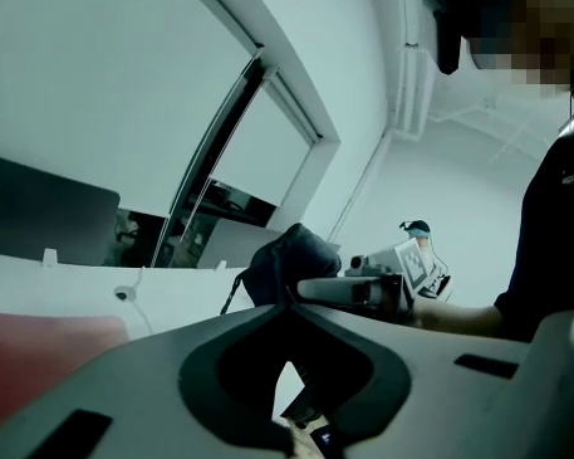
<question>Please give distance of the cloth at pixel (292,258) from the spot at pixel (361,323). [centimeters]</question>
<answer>12.7 cm</answer>
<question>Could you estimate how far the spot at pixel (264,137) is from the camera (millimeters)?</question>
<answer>1139 mm</answer>
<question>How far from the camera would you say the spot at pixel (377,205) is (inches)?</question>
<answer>88.0 in</answer>
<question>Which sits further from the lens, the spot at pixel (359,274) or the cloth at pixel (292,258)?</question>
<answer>the spot at pixel (359,274)</answer>
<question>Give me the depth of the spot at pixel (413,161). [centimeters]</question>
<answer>207.2 cm</answer>
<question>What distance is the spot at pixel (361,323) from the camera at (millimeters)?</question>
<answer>85 mm</answer>
